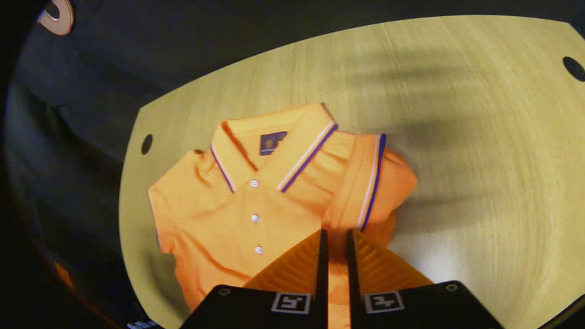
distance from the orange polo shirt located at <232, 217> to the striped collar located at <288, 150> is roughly eleven centimetres
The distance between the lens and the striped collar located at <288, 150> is twenty-five centimetres.
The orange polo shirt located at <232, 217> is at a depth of twenty-six centimetres.
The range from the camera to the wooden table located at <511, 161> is fourteen centimetres.
